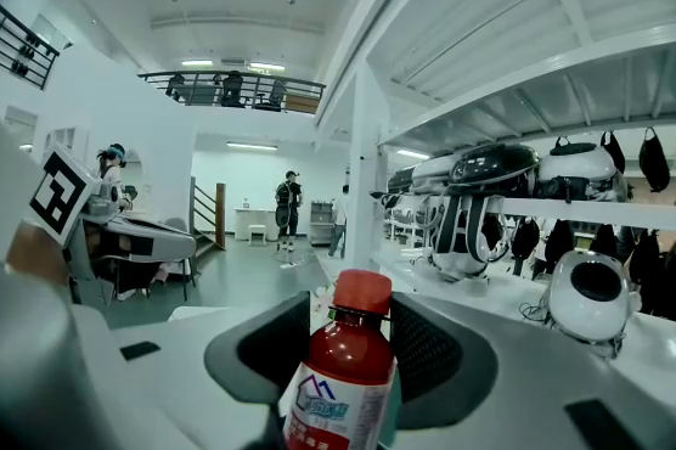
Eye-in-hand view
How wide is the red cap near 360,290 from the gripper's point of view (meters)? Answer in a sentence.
The red cap near 360,290 measures 0.020 meters across.
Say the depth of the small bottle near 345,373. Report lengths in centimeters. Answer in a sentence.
In camera coordinates, the small bottle near 345,373 has a depth of 7.0 centimeters.
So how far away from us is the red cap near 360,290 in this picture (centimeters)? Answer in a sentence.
The red cap near 360,290 appears at a camera distance of 8.9 centimeters.
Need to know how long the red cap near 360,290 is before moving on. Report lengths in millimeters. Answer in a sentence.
In the real world, the longest dimension of the red cap near 360,290 is about 28 millimeters.
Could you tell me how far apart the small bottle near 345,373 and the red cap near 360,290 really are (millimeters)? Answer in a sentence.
distance from the small bottle near 345,373 to the red cap near 360,290 is roughly 42 millimeters
